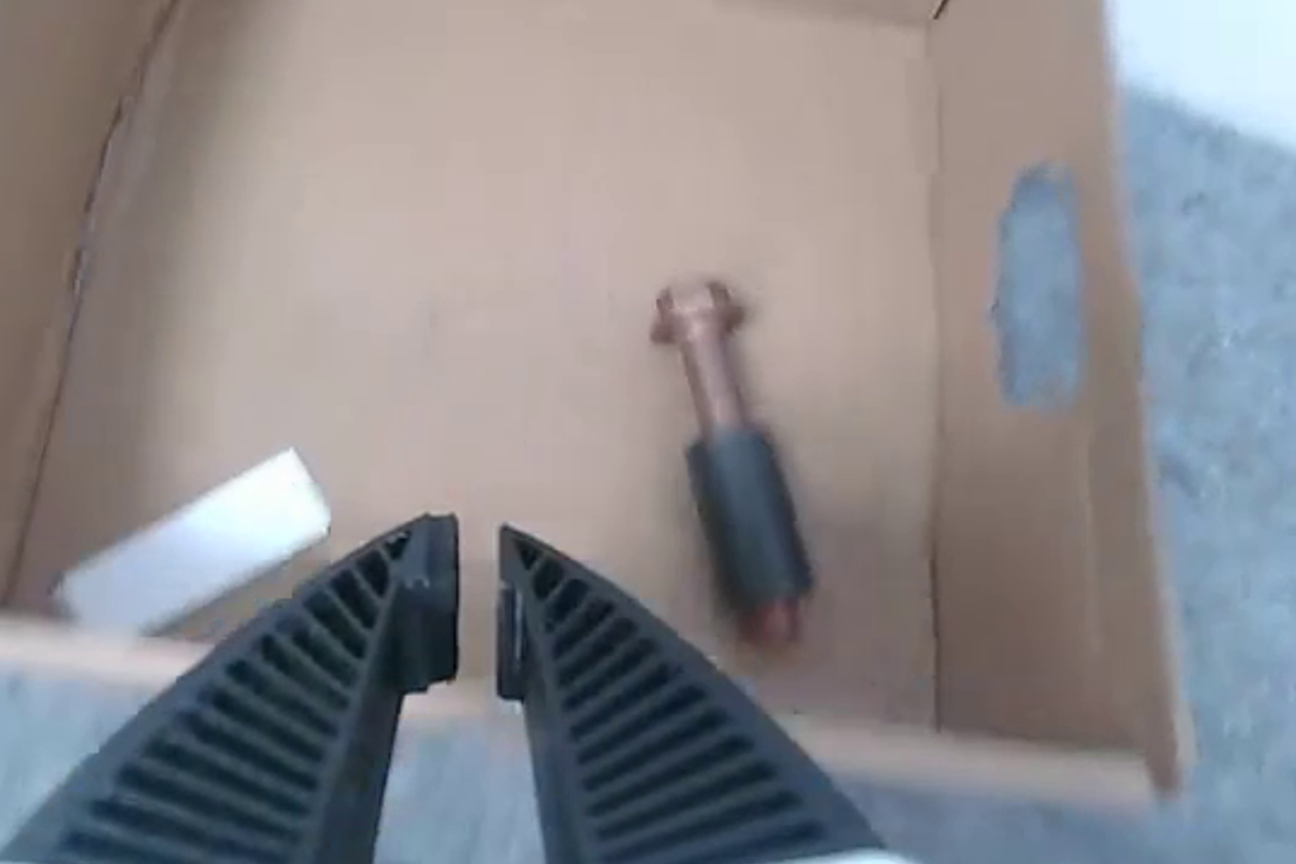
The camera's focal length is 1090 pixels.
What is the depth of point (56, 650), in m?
0.14
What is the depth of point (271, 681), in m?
0.10
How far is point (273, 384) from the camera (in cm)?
22.6
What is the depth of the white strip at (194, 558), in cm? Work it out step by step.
Real size ≈ 1.9 cm
Edges: (170, 514), (217, 599)
Size in pixels = √((217 - 170)² + (599 - 514)²) = 97 px
Distance = focal length × real size / size in pixels = 1090 × 1.9 / 97 = 21.4 cm
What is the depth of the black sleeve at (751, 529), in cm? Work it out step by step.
Real size ≈ 3.6 cm
Edges: (724, 429), (772, 604)
Size in pixels = √((772 - 724)² + (604 - 429)²) = 181 px
Distance = focal length × real size / size in pixels = 1090 × 3.6 / 181 = 21.7 cm
